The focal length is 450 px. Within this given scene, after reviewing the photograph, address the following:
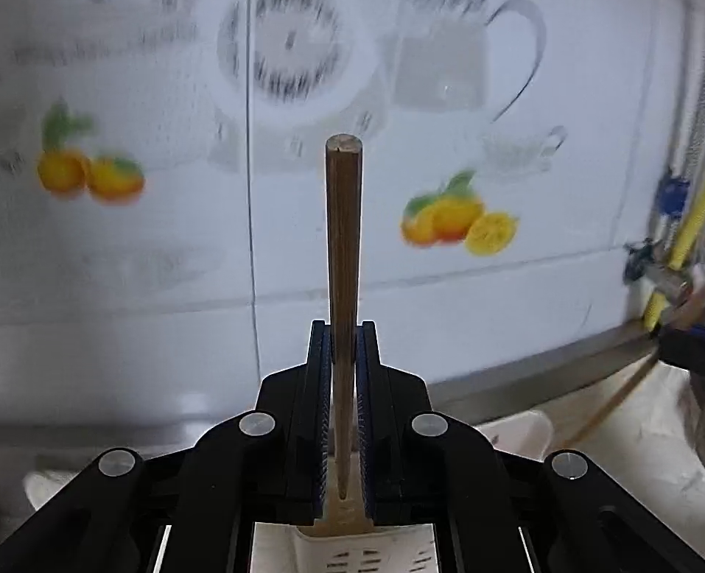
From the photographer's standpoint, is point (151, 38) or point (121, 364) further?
point (121, 364)

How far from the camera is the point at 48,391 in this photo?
11.21 inches

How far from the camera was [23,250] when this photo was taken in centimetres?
22.5

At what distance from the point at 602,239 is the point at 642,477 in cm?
28.2

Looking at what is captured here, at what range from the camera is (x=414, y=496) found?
7.3 cm

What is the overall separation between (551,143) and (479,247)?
0.316ft

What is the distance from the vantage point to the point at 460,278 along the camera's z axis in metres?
0.342

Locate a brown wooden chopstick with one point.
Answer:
(343, 230)

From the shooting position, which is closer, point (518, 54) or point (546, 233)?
point (518, 54)

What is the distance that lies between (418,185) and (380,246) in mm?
48

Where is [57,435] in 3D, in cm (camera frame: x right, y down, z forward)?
(-23.1, 12.8, 29.4)

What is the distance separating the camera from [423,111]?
260mm

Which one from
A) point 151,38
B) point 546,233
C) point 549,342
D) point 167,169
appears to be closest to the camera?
point 151,38

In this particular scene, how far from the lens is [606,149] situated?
0.325 m

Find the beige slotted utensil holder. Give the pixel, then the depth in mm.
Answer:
[348,566], 264 mm

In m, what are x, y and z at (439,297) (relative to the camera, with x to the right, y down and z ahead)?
(0.067, 0.009, 0.346)

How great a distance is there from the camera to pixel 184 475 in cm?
7.0

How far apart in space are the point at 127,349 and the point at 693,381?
0.696m

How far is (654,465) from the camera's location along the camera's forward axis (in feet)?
1.369
